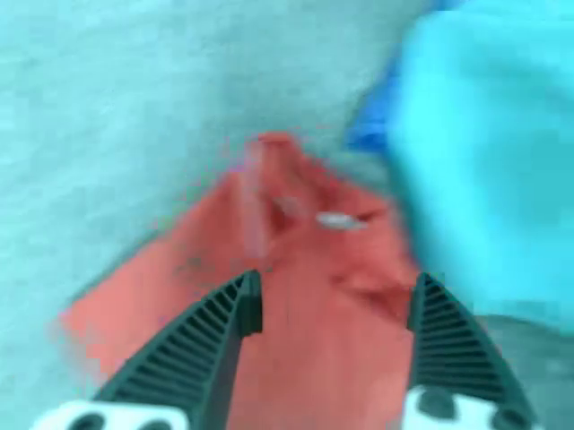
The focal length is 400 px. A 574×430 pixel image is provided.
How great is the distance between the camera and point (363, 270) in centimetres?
23.0

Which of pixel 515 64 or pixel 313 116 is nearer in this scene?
pixel 515 64

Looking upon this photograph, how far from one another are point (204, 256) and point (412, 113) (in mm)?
140

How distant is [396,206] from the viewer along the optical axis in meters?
0.240

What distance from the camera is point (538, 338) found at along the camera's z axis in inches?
8.88

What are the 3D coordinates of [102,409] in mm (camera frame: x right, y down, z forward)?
(-33, 35, 73)

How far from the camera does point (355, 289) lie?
231 mm

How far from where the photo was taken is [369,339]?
226mm

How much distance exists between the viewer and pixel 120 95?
257 mm

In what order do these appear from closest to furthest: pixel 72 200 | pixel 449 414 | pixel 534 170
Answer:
pixel 449 414 < pixel 534 170 < pixel 72 200

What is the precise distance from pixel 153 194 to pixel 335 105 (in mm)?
125

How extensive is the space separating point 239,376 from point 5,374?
13.1 centimetres

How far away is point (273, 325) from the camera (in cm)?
22.9

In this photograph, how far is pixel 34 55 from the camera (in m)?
0.263

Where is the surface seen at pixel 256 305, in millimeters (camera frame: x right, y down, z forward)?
(-9, 26, 119)

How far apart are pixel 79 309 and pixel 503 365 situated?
0.722ft

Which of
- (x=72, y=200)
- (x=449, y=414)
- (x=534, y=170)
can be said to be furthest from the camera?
(x=72, y=200)

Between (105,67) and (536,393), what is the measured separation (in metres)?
0.319

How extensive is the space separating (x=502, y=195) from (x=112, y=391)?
19.2 centimetres

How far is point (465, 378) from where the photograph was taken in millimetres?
85

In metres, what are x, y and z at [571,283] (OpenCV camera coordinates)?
(0.136, 0.032, 0.193)

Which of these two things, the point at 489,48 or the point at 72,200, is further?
the point at 72,200

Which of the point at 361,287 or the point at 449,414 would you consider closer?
the point at 449,414
